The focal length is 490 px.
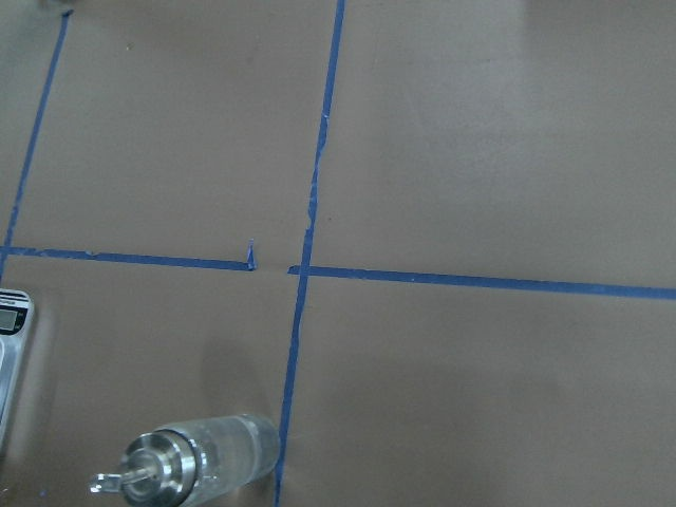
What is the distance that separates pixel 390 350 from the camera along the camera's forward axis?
473mm

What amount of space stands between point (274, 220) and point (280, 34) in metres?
0.237

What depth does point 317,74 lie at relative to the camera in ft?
1.865

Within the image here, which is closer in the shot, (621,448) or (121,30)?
(621,448)

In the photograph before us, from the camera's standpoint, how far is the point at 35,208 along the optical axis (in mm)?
614

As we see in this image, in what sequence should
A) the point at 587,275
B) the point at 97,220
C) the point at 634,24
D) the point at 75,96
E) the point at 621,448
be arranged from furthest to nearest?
1. the point at 75,96
2. the point at 97,220
3. the point at 634,24
4. the point at 587,275
5. the point at 621,448

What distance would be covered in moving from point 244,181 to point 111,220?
0.565 feet

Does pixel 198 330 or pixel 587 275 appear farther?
pixel 198 330

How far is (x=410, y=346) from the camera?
0.469 metres

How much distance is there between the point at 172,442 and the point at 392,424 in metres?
0.204

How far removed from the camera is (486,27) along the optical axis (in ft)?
1.752

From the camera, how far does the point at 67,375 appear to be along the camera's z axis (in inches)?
21.47

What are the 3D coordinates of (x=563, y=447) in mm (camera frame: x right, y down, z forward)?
(193, 169, 420)

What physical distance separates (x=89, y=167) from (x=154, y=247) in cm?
15.2

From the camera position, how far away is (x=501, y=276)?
467mm

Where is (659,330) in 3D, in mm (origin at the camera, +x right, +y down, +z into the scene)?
(280, 68, 426)

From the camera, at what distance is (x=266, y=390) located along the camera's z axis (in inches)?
19.30

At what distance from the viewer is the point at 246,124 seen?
57.4 centimetres

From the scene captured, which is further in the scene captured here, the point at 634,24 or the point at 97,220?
the point at 97,220

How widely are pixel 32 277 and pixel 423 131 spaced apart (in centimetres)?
49.2

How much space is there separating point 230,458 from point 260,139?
34.3 cm

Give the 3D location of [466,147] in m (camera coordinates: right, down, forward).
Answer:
(0.132, -0.108, 0.506)

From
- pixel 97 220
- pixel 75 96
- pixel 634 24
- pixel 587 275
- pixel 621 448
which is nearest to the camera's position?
pixel 621 448
